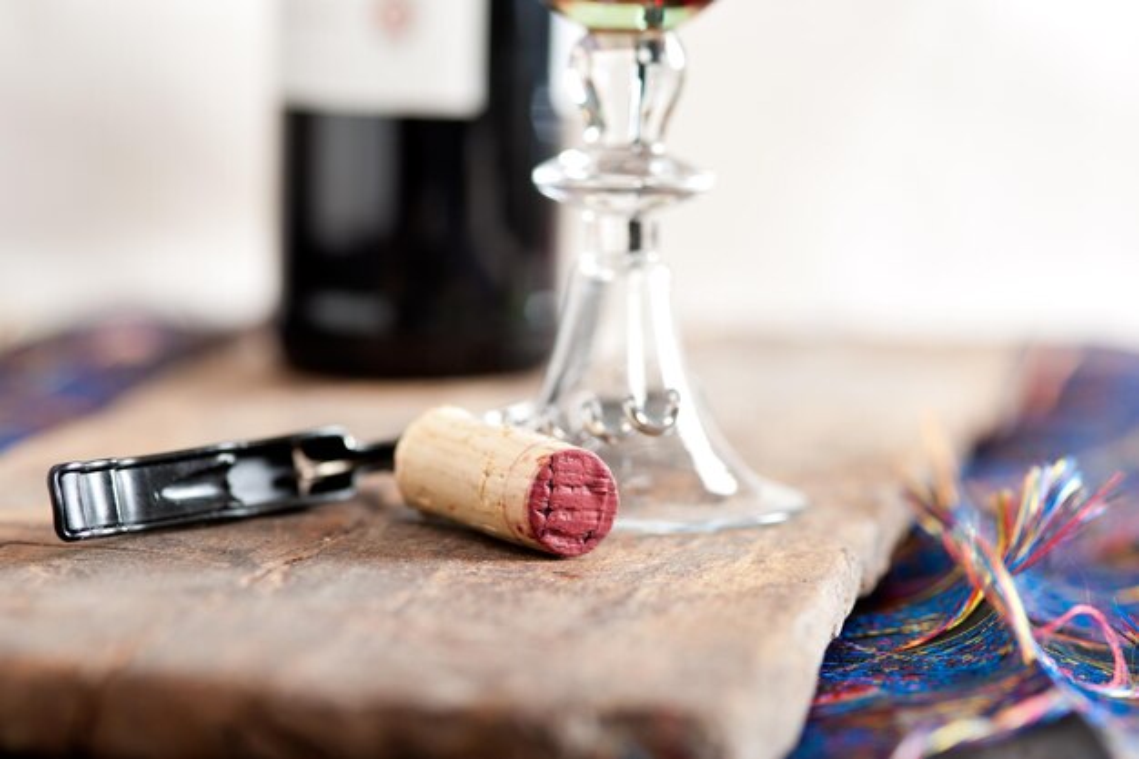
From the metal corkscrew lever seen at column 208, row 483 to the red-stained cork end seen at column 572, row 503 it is 8.5 cm.
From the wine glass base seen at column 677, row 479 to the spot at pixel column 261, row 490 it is 9.7 cm.
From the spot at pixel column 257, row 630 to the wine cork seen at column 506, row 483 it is 8.3 cm.
